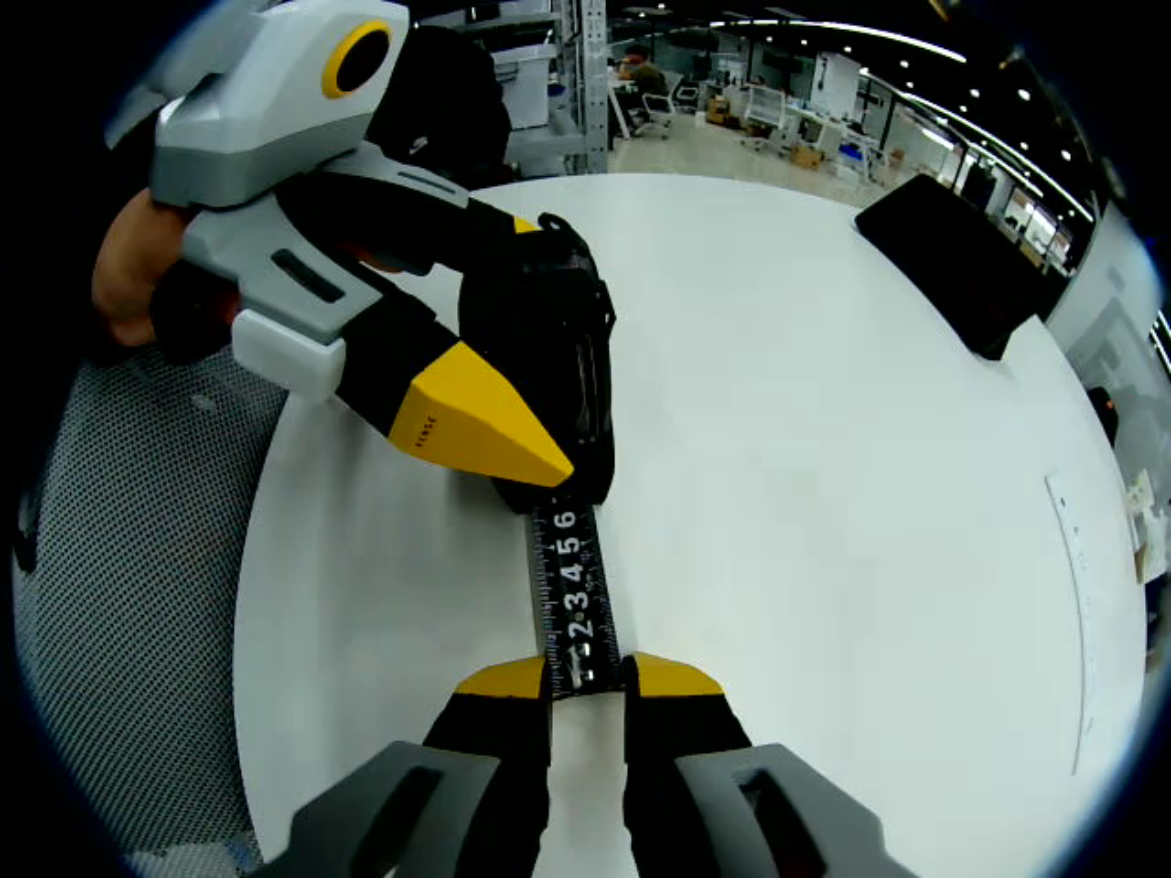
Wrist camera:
width (the tape measure): 23 mm
